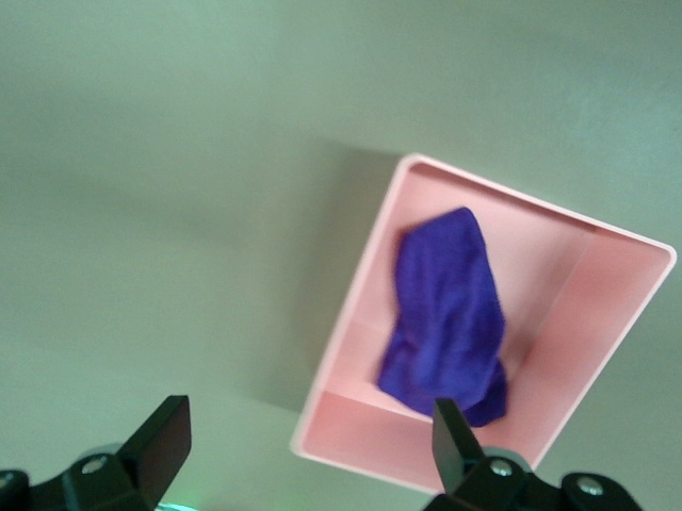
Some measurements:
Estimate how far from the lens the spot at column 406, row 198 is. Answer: Roughly 422 mm.
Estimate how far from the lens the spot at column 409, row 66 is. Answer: Roughly 381 mm.
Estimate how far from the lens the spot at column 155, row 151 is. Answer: Roughly 417 mm.
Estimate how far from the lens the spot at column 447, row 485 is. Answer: Roughly 126 mm.
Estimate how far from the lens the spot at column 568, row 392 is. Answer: Roughly 395 mm.
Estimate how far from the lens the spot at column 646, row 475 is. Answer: Roughly 533 mm.
